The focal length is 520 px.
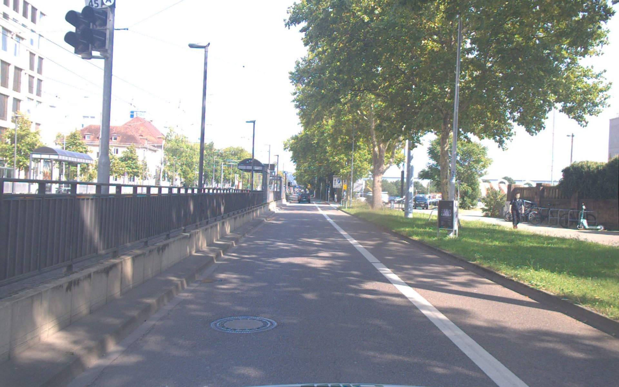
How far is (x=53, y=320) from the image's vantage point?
15.8 ft

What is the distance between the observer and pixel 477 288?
8.64 m

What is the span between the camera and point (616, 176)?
25672 millimetres

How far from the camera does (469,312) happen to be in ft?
21.9

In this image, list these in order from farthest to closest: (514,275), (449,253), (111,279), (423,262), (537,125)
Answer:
1. (537,125)
2. (449,253)
3. (423,262)
4. (514,275)
5. (111,279)

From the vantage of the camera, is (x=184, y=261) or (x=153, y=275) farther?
(x=184, y=261)

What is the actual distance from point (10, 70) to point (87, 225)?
68524mm

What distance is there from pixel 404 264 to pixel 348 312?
4.79m

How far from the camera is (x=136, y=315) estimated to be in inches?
236

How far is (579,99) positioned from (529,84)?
3309 mm

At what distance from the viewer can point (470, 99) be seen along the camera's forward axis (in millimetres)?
23215

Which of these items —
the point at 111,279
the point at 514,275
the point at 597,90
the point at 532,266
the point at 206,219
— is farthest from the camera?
the point at 597,90

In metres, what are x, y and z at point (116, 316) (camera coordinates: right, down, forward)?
(-2.19, 1.33, 5.77)

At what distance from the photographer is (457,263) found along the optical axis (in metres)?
11.7

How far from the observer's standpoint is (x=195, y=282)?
886cm

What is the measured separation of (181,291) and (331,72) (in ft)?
51.6

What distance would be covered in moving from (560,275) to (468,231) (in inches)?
416

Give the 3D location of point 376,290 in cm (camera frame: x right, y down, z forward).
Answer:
(99, 152, 837)

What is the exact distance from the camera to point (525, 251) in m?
12.7

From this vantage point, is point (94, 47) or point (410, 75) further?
point (410, 75)

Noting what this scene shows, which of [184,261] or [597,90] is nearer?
[184,261]

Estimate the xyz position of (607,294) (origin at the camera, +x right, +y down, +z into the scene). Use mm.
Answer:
(4061, 1380, 7214)

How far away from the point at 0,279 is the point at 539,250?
11.9 m
